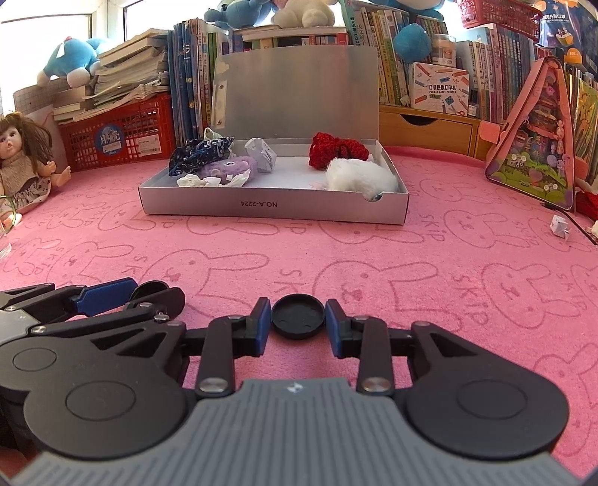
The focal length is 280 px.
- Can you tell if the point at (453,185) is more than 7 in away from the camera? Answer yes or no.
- yes
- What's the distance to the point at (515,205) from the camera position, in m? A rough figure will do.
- 0.31 m
